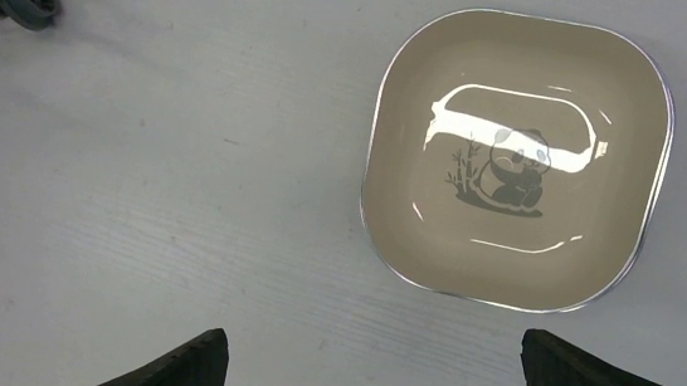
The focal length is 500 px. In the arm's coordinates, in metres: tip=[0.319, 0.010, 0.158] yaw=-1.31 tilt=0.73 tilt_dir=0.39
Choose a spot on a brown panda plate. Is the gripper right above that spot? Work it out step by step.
Brown panda plate: at (525, 128)
Going straight down, the gripper lands at: (400, 281)
Gap right in the image ≈ 0.068 m
Gap up in the image ≈ 0.082 m
Image right, in the arm's axes = (cos(yaw), sin(yaw)) = (cos(-1.31), sin(-1.31)) = (0.258, -0.966)
Image up, in the arm's axes = (-sin(yaw), cos(yaw)) = (0.966, 0.258)
Move = gap right · image right + gap up · image up = 0.068 · (0.258, -0.966) + 0.082 · (0.966, 0.258) = (0.097, -0.045) m
Target = tip + move = (0.319, 0.010) + (0.097, -0.045) = (0.416, -0.035) m
Length of the move = √(0.097² + (-0.045)²) = 0.107 m
Lined up (within 0.02 m)? 0.107 ≥ 0.02, so no
